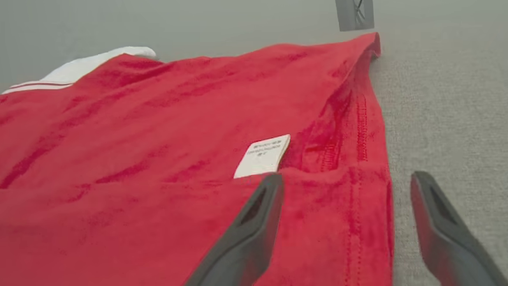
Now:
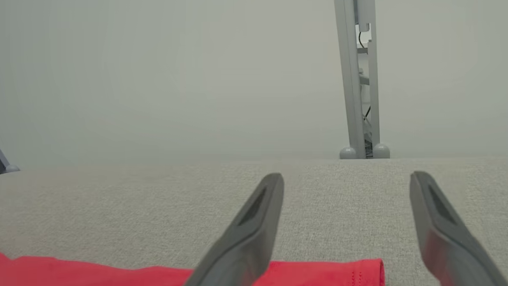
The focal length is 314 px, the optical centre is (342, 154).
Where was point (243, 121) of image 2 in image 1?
[215, 15]
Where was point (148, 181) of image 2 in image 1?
hidden
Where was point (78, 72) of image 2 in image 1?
out of view
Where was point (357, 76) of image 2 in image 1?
out of view
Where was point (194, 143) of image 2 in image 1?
[165, 48]
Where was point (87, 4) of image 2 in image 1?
out of view
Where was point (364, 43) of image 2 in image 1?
out of view
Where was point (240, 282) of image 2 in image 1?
on the gripper
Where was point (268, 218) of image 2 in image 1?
on the gripper
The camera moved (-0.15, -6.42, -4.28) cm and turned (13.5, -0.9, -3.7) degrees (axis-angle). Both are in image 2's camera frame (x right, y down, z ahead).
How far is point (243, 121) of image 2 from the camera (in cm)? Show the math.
Match in image 1: (215, 15)
Lens distortion: small
Without the rotation = (215, 15) rotated by (-13.5, 0.9, 3.7) degrees = (236, 90)
Disparity in y = 90 − 121 = -31 px
Pixels from centre = 90 − 154 = -64 px
Depth = (focal length × move down − pixels from centre × move ahead) / disparity = (314 × (-6.42) − (-64) × (-4.28)) / (-31) = (-2015.88 − 273.92) / (-31) = -2289.8 / (-31) = 73.9 cm
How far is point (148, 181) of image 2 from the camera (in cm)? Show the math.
Match in image 1: hidden, so can't triangulate
Depth by eye ≈ 42.7 cm
